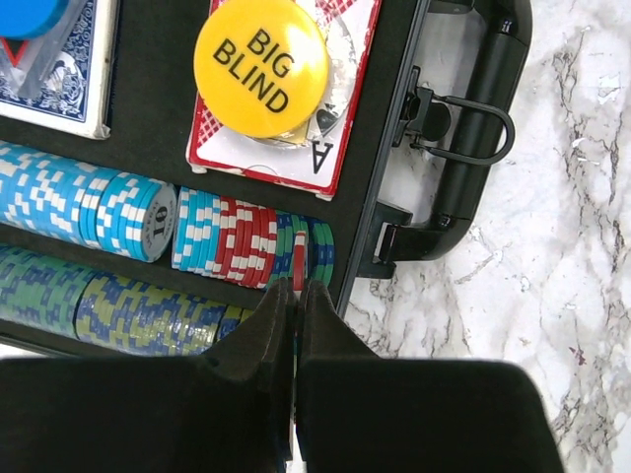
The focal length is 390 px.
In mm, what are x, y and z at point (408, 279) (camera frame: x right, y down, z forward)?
(54, 23, 232)

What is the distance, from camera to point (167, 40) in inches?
6.42

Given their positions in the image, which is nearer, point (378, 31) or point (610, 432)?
point (378, 31)

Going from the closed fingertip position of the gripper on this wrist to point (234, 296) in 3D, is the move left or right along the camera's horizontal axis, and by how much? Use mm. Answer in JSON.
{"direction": "left", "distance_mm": 34}

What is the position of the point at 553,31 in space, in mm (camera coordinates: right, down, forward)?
(120, -108, 196)

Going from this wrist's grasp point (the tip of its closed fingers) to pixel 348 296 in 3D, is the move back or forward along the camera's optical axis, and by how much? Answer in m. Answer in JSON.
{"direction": "forward", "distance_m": 0.033}

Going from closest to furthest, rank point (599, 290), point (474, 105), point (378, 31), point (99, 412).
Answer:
point (99, 412) → point (378, 31) → point (474, 105) → point (599, 290)

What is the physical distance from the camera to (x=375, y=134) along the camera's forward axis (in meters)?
0.16

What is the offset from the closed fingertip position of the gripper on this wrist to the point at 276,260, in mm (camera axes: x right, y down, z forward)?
(-12, -10, 19)

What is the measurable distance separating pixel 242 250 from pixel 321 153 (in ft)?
0.18

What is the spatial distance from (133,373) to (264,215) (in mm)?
142

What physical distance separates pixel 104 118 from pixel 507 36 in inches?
7.37

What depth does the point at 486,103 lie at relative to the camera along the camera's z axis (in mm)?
184

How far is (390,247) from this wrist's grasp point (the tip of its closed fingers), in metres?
0.05

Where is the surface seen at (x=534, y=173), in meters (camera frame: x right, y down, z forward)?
(0.119, -0.037, 0.212)

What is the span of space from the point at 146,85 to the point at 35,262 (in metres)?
0.10

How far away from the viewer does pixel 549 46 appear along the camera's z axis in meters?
0.20

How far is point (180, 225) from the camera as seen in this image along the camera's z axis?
0.548 ft

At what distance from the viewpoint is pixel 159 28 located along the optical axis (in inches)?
6.38

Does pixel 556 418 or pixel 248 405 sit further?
pixel 556 418

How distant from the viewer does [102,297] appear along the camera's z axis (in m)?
0.18

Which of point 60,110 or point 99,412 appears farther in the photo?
point 60,110

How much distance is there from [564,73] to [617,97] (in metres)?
0.03

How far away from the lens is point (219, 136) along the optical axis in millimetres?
162

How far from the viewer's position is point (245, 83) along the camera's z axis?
0.14 metres

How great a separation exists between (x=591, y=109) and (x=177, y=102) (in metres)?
0.21

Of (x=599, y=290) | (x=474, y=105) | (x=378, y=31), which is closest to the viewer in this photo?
(x=378, y=31)
